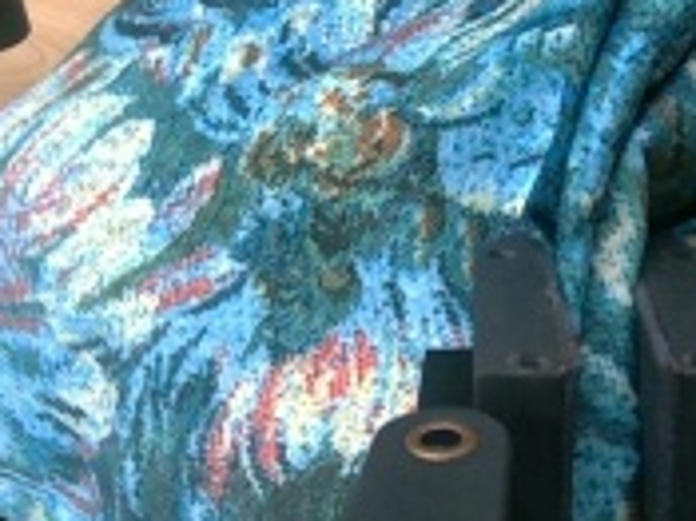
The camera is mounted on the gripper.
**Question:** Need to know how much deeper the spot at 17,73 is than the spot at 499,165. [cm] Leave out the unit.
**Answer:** 24.1

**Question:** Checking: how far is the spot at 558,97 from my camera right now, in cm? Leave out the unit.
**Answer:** 9.8

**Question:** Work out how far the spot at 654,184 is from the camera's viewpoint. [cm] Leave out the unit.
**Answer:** 9.5

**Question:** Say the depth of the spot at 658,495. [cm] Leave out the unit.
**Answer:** 7.6

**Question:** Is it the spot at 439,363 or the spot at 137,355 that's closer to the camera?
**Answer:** spot at 439,363

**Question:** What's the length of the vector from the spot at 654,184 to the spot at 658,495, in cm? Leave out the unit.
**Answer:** 3.6

